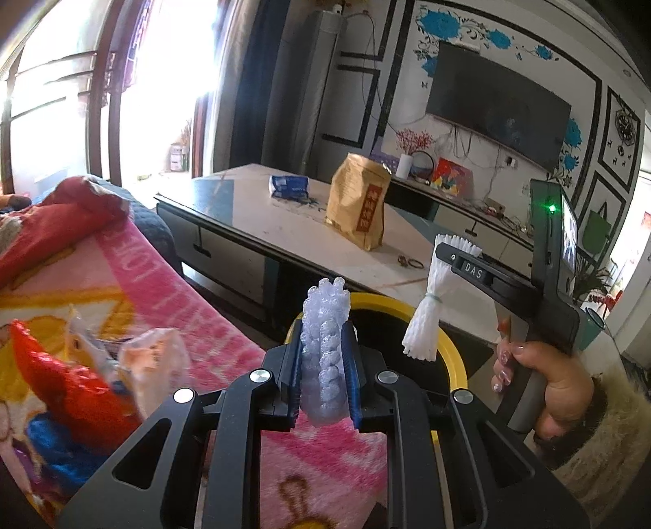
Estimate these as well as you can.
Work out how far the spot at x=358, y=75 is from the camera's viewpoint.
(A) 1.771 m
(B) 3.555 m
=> A
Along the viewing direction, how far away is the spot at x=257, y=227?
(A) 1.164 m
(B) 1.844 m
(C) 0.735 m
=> C
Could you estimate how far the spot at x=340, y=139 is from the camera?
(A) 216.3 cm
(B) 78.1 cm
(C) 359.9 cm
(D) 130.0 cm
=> A
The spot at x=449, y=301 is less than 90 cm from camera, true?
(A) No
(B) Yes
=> B
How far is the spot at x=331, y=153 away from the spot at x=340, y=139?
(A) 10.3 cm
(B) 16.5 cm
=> B
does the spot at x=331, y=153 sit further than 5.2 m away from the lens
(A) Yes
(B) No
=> B
